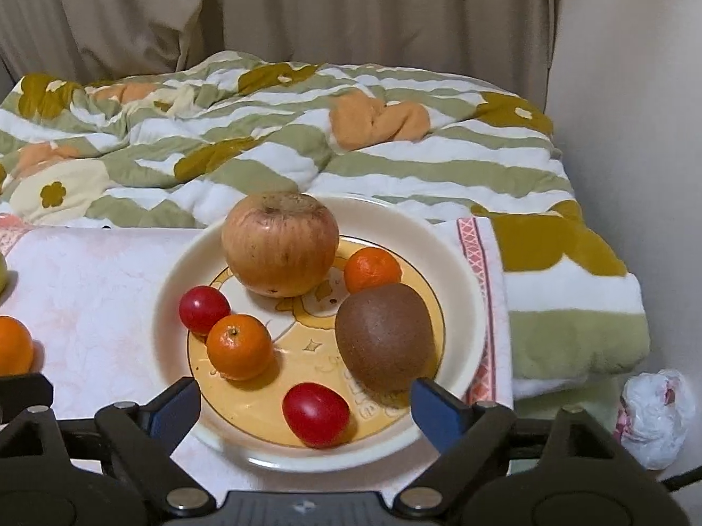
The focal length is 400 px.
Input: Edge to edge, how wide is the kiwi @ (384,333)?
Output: Best guess: 2 inches.
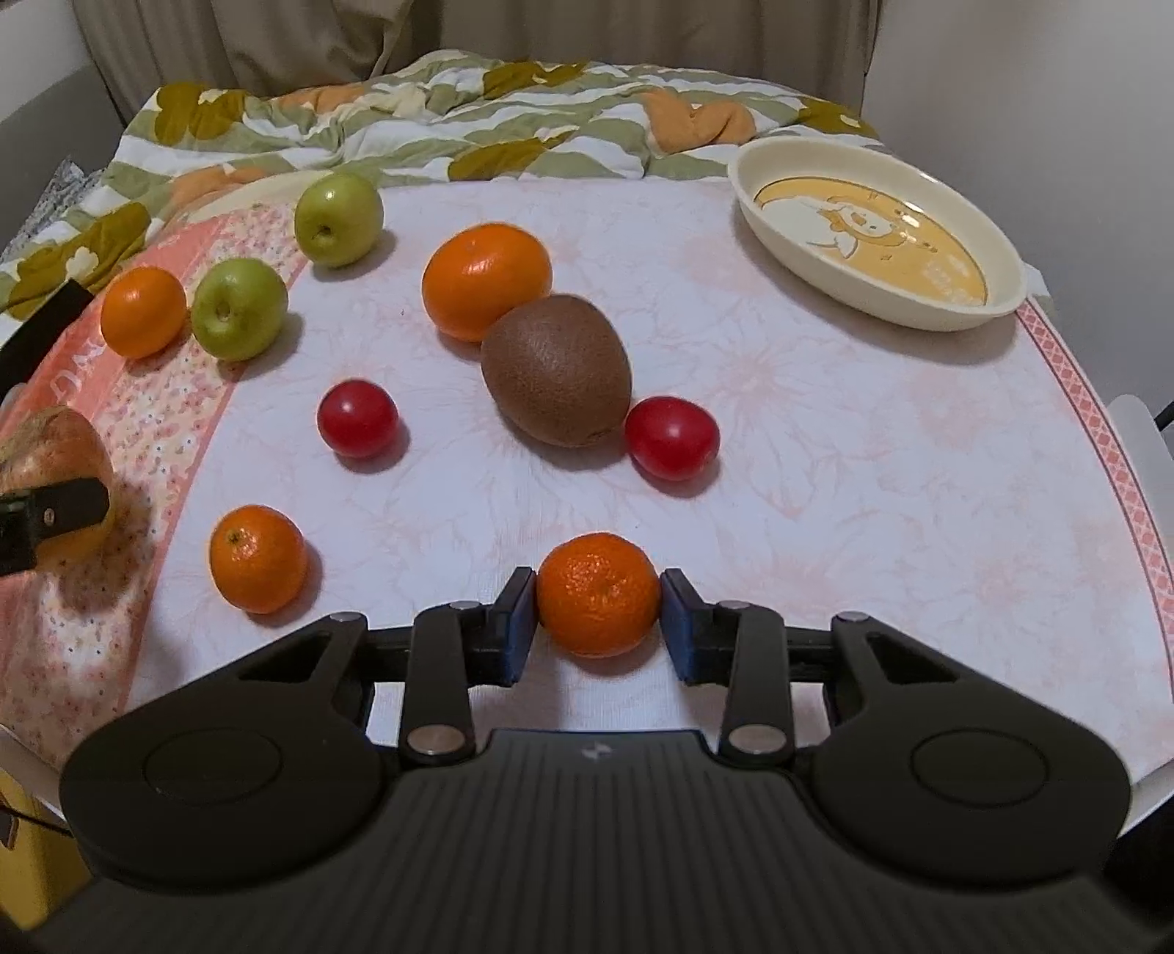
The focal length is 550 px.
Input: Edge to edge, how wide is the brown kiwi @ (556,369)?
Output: Best guess: 2 inches.
